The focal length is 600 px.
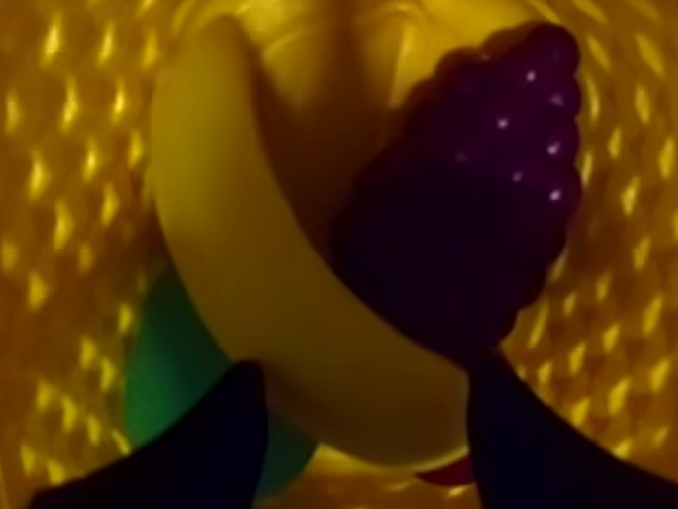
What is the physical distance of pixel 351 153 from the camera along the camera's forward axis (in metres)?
0.18

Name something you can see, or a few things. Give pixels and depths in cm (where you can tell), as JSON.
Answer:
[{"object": "pear", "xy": [172, 371]}, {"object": "basket", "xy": [13, 185]}, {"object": "banana", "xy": [242, 231]}, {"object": "grapes", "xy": [471, 200], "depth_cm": 15.4}]

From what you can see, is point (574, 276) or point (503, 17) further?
point (574, 276)

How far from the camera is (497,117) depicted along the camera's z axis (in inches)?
5.97

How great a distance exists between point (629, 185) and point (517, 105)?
46mm

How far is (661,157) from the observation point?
0.15 meters

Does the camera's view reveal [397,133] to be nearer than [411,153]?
No

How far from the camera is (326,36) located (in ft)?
0.56

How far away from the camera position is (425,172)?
0.15 m

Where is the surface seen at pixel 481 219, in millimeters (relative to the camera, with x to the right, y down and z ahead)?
(38, -9, 155)

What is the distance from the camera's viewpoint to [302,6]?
0.16 m

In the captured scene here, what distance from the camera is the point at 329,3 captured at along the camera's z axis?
166mm

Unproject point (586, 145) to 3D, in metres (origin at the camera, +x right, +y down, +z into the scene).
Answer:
(0.078, -0.035, 0.176)

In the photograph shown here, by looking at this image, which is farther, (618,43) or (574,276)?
(574,276)

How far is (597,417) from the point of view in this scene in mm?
172

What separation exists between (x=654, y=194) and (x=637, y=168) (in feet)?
0.03

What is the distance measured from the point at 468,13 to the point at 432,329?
9.5cm
